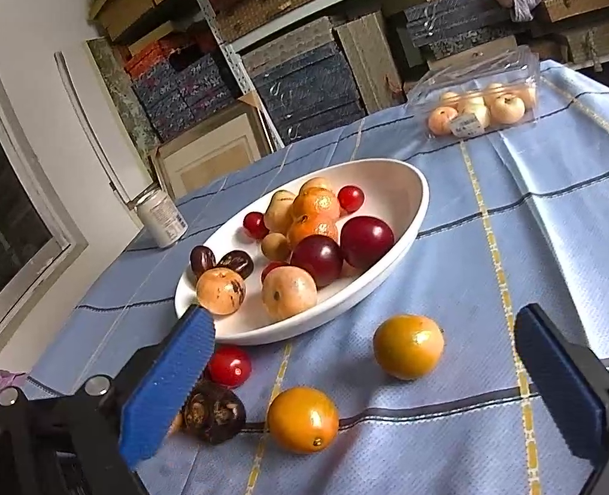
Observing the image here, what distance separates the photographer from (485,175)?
1.043 feet

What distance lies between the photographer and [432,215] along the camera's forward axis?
12.38 inches

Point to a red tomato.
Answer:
[227,364]

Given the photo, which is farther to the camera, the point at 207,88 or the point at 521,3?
the point at 207,88

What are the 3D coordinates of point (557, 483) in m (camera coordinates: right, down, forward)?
(0.101, 0.108, 0.106)

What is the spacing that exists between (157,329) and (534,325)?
39.0 cm

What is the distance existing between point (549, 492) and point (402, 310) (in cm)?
15.8

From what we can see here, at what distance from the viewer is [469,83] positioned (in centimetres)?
39.3

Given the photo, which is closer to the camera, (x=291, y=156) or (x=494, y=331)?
(x=494, y=331)

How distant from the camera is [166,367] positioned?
8.9 cm

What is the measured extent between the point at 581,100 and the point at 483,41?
38.13 inches

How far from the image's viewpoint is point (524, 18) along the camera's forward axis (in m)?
0.87

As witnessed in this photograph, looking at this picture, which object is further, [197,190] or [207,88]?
[207,88]

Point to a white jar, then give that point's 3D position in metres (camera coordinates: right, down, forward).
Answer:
(161, 217), at (-0.240, -0.044, 0.581)

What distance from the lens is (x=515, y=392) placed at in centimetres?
15.4

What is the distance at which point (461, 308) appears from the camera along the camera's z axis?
0.22 metres

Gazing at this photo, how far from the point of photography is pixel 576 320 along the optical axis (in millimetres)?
160

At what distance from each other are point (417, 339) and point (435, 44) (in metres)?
1.27

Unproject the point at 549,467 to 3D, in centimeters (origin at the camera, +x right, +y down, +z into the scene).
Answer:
(10.1, 10.3, 11.4)
